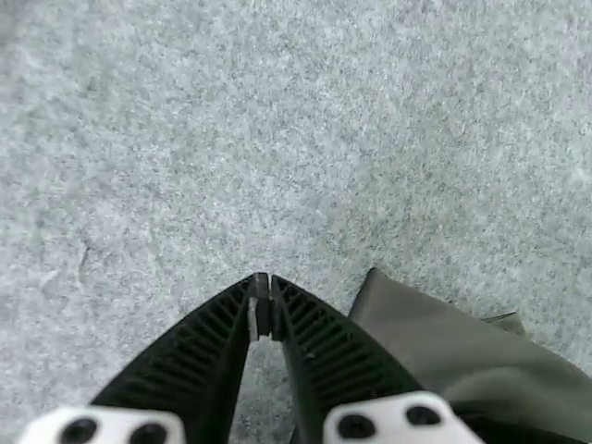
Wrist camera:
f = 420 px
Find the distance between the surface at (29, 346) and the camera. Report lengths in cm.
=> 18.4 centimetres
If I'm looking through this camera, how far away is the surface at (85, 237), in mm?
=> 183 millimetres
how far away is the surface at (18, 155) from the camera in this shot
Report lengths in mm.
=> 172 millimetres
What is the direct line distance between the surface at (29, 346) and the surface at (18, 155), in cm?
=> 8.2 centimetres
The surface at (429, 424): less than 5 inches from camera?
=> yes
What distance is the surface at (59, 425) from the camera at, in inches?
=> 2.8 inches
